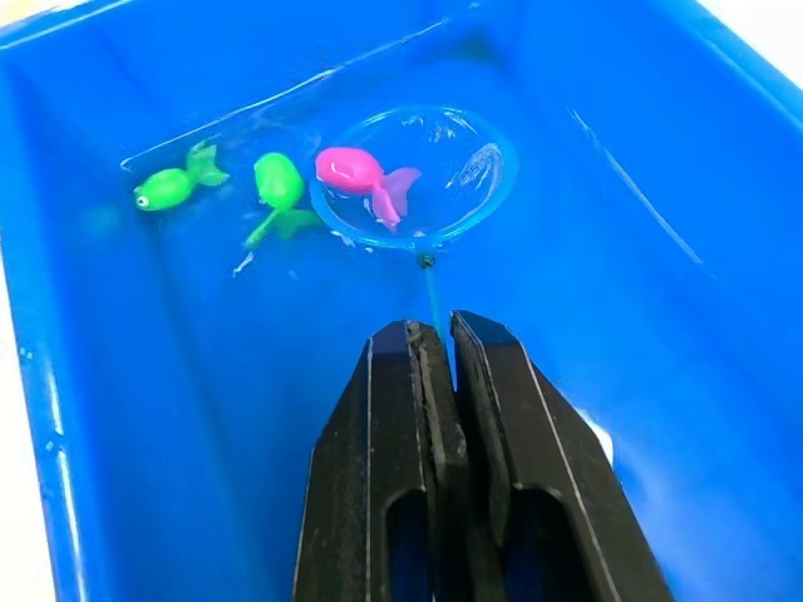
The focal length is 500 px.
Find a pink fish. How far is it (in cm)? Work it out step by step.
Location: (349, 169)
Opposite edges: (316, 167), (406, 201)
Size in the image = sqrt((406 - 316)^2 + (201 - 167)^2) = 96 px
Real size ≈ 3.4 cm
Depth = focal length * real size / size in the image = 500 * 3.4 / 96 = 17.7 cm
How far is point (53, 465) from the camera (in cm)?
8.8
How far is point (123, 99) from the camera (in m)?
0.178
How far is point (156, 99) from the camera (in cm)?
18.4
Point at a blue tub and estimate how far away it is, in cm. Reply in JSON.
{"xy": [640, 253], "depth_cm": 15.7}
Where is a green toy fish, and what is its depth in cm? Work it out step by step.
Location: (168, 187)
Opposite edges: (136, 200), (213, 162)
Size in the image = sqrt((213 - 136)^2 + (200 - 162)^2) = 86 px
Real size ≈ 3.3 cm
Depth = focal length * real size / size in the image = 500 * 3.3 / 86 = 19.2 cm
